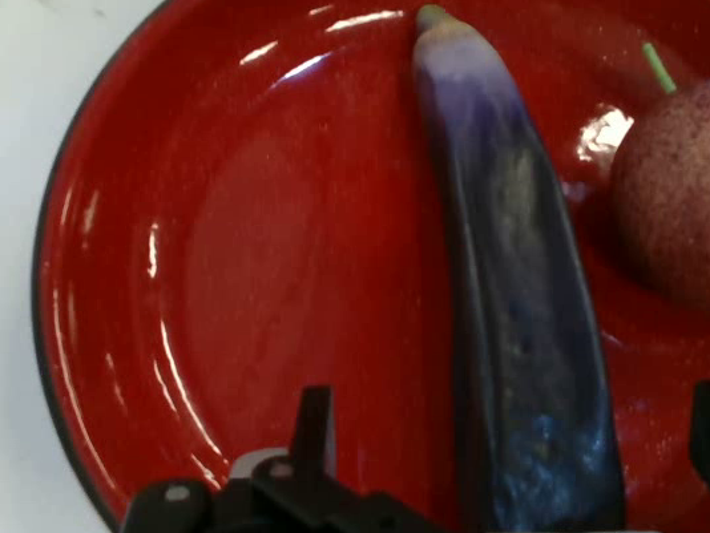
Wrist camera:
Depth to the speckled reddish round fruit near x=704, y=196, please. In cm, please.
20.9 centimeters
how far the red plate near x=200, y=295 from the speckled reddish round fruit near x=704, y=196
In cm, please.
15.3 centimeters
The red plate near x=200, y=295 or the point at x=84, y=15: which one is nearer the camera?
The red plate near x=200, y=295
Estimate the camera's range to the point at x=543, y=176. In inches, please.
9.1 inches
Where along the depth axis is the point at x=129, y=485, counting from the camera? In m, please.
0.217 meters
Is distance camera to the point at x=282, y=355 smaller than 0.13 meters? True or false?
False
